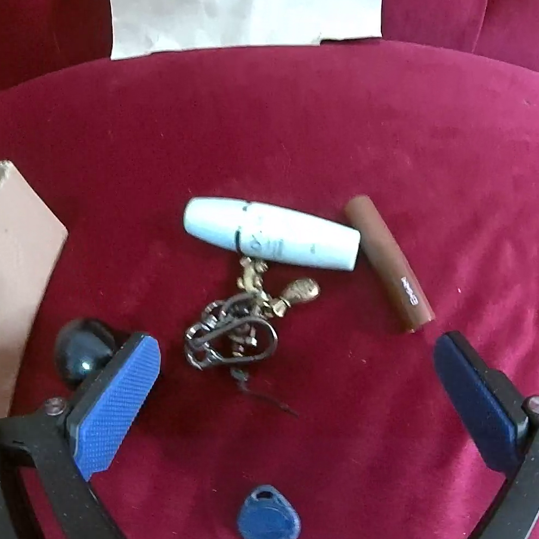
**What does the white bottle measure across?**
around 26 mm

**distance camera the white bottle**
around 156 mm

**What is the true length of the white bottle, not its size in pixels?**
around 89 mm

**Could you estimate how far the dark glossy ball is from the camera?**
around 116 mm

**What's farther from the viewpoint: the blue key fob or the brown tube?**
the brown tube

